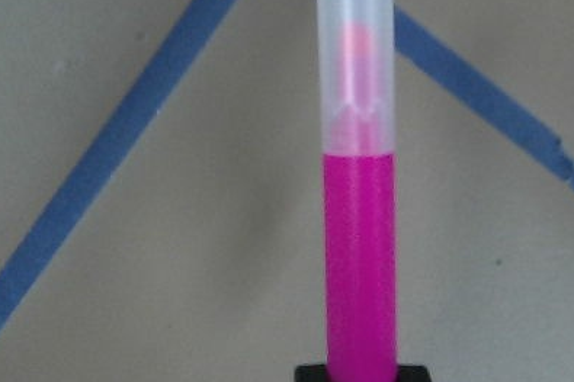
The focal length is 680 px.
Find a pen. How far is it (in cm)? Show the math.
Position in the image: (355, 2)
Edges: (325, 245), (393, 243)
Size in pixels = sqrt((393 - 325)^2 + (245 - 243)^2) = 68 px
Real size: about 1.5 cm
Depth = focal length * real size / size in pixels = 680 * 1.5 / 68 = 15.0 cm
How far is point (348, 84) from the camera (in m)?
0.141
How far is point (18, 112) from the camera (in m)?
0.193
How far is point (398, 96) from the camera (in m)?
0.198
